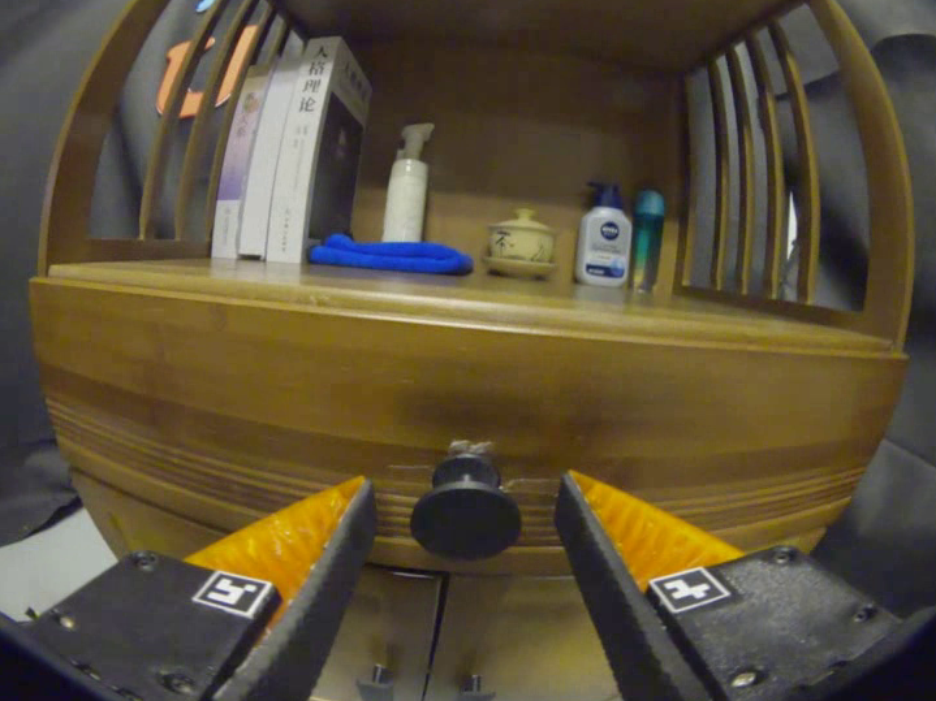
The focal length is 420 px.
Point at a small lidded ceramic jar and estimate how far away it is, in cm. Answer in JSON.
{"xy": [521, 239], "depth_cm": 42.1}
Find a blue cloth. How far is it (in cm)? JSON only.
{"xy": [389, 256], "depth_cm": 35.2}
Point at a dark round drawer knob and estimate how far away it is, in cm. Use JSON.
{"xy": [466, 514], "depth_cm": 11.7}
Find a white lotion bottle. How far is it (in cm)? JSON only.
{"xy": [602, 239], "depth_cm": 46.1}
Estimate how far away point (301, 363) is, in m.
0.15
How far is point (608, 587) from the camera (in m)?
0.08
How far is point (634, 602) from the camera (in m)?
0.06
